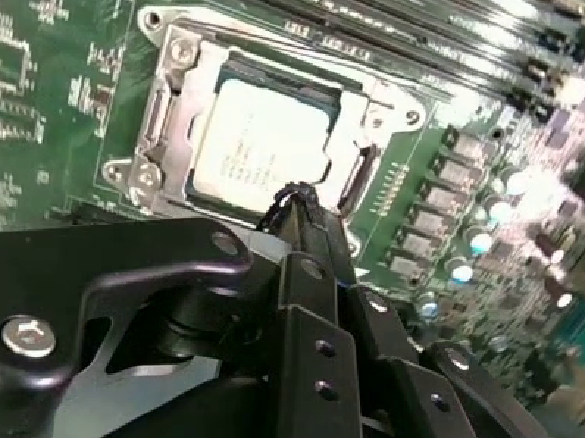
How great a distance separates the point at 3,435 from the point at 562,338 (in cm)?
24.4

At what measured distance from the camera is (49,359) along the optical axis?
69mm

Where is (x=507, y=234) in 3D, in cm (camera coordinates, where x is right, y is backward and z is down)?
(8.5, -23.5, 0.6)

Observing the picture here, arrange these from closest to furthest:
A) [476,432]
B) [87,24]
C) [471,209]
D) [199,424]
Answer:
1. [199,424]
2. [476,432]
3. [87,24]
4. [471,209]

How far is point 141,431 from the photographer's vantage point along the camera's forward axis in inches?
2.78

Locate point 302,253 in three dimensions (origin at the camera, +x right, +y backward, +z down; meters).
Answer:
(0.002, -0.131, 0.008)

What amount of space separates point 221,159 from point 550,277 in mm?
144

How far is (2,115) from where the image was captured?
0.678 ft

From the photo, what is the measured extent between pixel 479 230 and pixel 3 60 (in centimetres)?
18.3

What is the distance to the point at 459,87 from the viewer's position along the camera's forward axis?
20.8cm

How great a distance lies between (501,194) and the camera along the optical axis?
227 mm

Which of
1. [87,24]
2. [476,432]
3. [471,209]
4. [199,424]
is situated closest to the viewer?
[199,424]

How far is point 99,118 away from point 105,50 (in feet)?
0.08

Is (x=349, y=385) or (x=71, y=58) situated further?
(x=71, y=58)

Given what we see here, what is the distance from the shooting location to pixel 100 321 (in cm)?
9.7

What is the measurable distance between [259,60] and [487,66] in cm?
7.7

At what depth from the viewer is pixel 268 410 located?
7.9cm

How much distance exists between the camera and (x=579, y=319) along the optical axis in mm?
250

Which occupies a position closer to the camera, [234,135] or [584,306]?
[234,135]

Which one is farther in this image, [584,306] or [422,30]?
[584,306]

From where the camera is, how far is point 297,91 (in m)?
0.20

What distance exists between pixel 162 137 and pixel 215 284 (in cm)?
11.0

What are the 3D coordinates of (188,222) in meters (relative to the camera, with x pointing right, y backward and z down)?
(-0.020, -0.114, 0.001)
